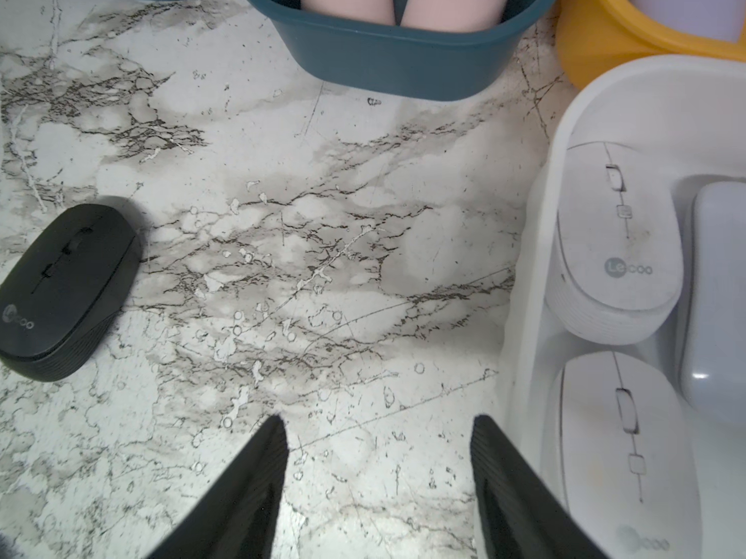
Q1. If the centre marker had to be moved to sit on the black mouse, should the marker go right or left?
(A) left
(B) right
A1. (A)

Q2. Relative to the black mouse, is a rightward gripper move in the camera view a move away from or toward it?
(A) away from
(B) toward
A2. (A)

